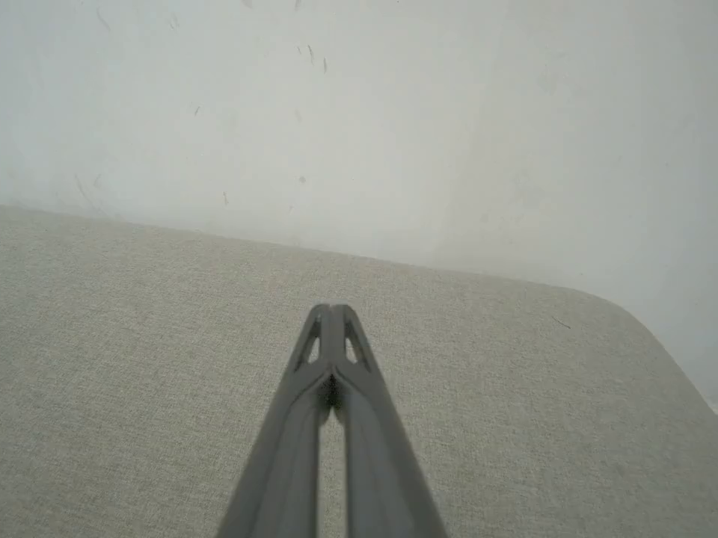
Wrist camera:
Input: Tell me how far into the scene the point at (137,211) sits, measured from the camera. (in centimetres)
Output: 60.7 centimetres
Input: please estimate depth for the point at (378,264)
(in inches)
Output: 17.5 inches
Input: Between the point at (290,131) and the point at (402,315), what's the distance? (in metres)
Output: 0.306 metres
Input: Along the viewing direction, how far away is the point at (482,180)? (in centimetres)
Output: 51.3 centimetres
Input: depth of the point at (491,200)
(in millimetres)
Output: 527 millimetres
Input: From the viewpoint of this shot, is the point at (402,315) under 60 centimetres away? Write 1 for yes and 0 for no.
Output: 1
